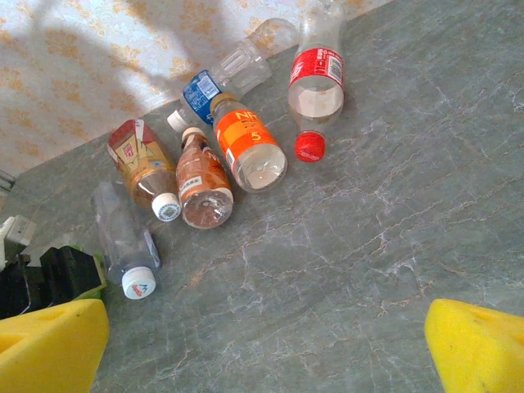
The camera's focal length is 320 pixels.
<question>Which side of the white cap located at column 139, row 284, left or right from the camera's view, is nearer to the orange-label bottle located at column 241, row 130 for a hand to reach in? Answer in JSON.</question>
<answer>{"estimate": "right"}</answer>
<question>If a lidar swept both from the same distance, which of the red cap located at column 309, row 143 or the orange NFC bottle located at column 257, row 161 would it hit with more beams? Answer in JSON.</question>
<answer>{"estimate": "the orange NFC bottle"}</answer>
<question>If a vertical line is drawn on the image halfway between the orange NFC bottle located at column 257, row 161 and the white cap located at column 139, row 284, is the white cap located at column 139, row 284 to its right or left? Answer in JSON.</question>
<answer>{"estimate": "left"}</answer>
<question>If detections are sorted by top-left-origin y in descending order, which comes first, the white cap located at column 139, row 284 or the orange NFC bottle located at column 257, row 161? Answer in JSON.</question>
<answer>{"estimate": "the white cap"}</answer>
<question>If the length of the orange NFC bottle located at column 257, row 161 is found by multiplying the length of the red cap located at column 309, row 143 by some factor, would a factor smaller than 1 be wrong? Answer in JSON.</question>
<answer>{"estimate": "yes"}</answer>
